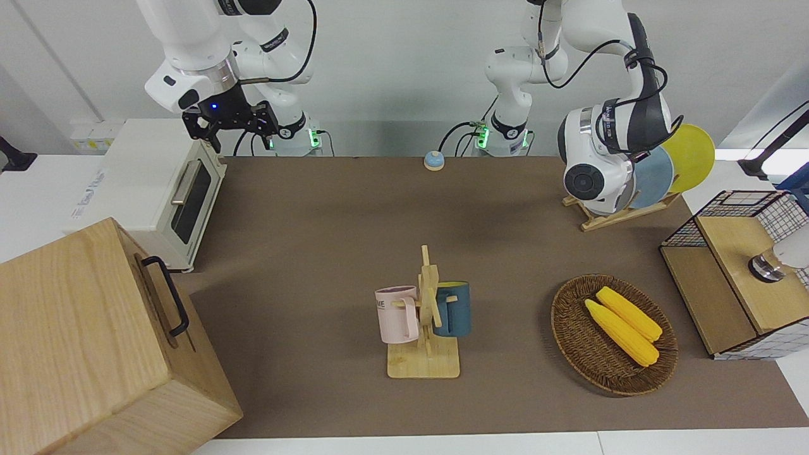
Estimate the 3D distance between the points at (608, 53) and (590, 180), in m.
0.27
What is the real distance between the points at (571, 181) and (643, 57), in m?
0.24
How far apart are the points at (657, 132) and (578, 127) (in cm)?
12.6
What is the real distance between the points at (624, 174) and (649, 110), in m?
0.15
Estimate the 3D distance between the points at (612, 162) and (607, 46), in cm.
22.0
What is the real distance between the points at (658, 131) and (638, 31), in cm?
19.1
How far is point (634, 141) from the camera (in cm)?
67.4
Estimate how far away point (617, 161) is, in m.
0.76
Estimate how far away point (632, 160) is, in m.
0.85
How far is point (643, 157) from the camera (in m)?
0.88
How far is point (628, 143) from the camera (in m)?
0.68
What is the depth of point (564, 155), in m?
0.76
